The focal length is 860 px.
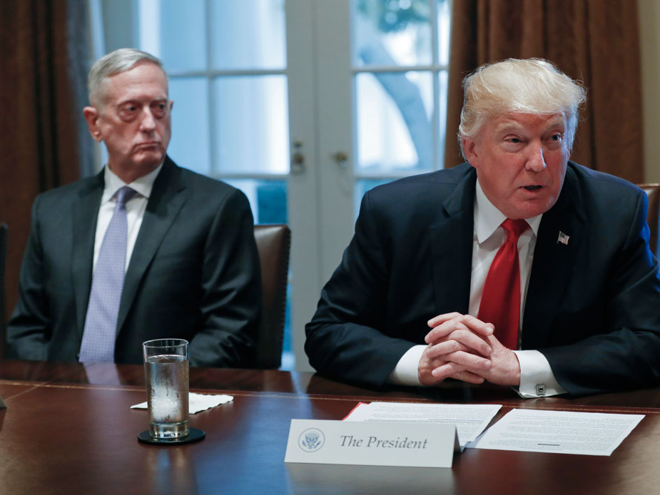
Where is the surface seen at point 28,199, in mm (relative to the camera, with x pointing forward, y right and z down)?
(3648, -1270, -203)

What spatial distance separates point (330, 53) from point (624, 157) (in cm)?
129

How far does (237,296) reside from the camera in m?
2.22

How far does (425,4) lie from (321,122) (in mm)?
644

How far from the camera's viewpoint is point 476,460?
1178mm

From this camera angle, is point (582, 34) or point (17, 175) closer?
point (582, 34)

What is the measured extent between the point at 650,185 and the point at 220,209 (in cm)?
112

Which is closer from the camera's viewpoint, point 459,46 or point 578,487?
point 578,487

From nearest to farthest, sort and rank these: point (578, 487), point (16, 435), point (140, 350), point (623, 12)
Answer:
point (578, 487), point (16, 435), point (140, 350), point (623, 12)

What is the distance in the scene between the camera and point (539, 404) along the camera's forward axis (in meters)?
1.45

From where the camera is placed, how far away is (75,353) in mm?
2310

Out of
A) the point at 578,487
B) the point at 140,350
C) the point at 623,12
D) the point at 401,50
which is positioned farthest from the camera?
the point at 401,50

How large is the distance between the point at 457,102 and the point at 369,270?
1.43 m

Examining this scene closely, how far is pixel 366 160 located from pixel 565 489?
2.69m

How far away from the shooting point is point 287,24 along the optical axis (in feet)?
12.0

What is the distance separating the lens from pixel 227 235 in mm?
2302

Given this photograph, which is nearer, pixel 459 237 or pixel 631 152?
pixel 459 237

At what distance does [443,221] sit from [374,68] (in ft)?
5.94

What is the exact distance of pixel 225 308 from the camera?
7.30 ft

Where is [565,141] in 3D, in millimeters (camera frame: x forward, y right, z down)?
(1765, 484, -218)

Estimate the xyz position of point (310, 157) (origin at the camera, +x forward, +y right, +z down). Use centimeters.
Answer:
(369, -8, -39)

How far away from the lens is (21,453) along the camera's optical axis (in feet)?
4.19

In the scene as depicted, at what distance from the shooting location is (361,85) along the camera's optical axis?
142 inches
